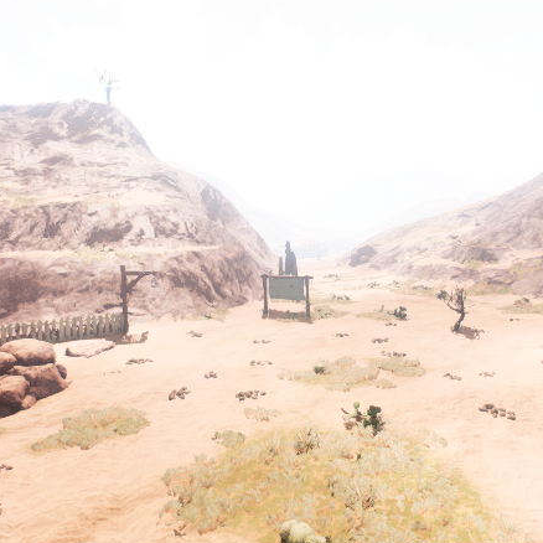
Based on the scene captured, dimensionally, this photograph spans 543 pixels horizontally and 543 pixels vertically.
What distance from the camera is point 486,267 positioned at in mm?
28291

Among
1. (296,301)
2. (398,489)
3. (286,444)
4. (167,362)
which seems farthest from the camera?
(296,301)

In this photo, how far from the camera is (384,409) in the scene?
946 centimetres

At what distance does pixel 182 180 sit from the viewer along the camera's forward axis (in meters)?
41.6

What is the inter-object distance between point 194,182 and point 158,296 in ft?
87.7

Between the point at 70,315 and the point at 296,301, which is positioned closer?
the point at 70,315

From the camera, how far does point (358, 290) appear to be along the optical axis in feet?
103

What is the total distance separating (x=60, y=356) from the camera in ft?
51.6

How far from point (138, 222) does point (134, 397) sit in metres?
17.0

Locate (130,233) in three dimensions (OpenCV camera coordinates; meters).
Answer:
(-8.73, -2.46, 25.32)

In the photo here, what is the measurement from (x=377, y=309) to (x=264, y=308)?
6452mm

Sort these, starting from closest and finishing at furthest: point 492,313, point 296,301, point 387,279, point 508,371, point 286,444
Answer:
point 286,444 → point 508,371 → point 492,313 → point 296,301 → point 387,279

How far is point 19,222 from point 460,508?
27.1m

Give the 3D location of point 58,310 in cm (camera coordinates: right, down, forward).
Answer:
(-986, 173, 1940)

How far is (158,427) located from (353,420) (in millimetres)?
4328

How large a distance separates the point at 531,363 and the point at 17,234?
26853mm

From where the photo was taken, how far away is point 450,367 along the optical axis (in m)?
12.0

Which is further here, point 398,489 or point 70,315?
point 70,315

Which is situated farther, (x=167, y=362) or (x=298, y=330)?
(x=298, y=330)

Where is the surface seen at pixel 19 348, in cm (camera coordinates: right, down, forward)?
(-697, 210, 1171)

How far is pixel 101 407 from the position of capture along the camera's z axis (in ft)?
34.5

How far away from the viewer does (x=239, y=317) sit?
2169 centimetres

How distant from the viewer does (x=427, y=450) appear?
300 inches
